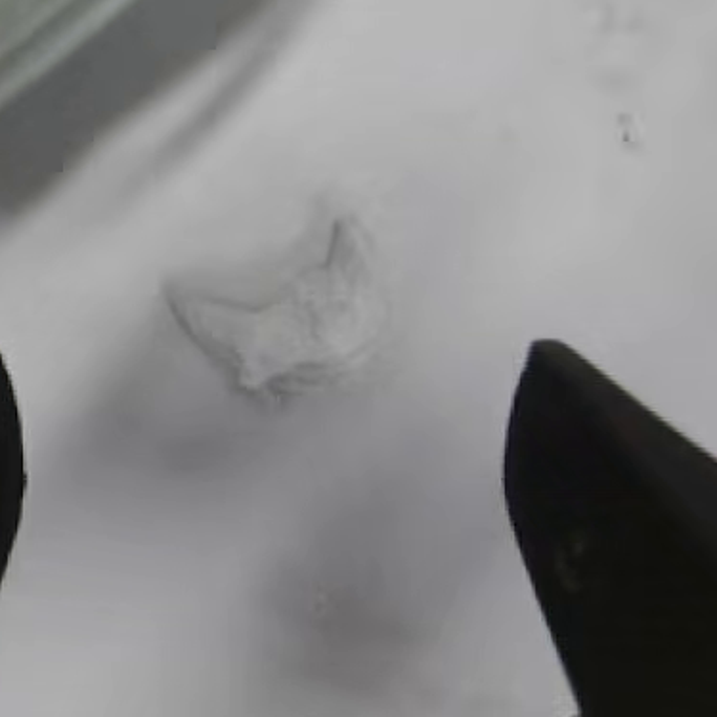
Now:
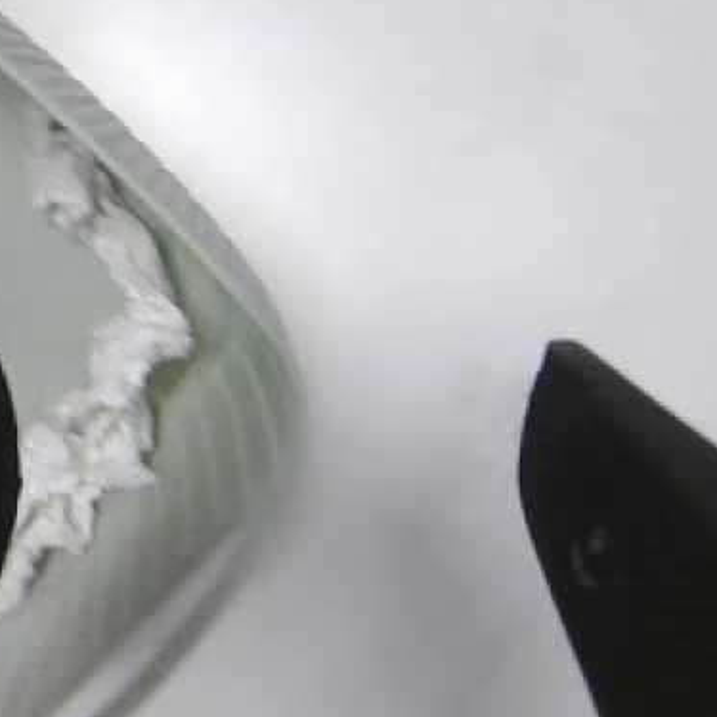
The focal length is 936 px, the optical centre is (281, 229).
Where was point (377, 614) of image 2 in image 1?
[417, 195]
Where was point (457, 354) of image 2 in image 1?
out of view
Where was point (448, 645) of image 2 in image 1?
[501, 245]
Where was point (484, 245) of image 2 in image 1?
out of view
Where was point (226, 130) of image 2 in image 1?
out of view
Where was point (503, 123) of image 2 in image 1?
out of view
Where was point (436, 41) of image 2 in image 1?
out of view
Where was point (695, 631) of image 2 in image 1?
on the gripper
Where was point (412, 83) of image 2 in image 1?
out of view
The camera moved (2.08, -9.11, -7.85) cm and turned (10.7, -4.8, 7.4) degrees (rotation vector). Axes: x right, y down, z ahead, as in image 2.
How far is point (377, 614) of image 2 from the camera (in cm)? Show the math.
Same point in image 1: (417, 195)
Lens distortion: small
Corrected for the turn = (417, 195) rotated by (-10.7, 4.8, -7.4) degrees = (506, 348)
Disparity in y = 348 - 614 = -266 px
Pixels from centre = 348 - 229 = 119 px
Depth = (focal length * move down - pixels from centre * move ahead) / disparity = (936 * (-9.11) - 119 * (-7.85)) / (-266) = (-8526.96 - (-934.15)) / (-266) = -7592.81 / (-266) = 28.5 cm
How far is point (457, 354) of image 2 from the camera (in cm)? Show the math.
Same point in image 1: out of view, so can't triangulate
Depth by eye ≈ 28.7 cm
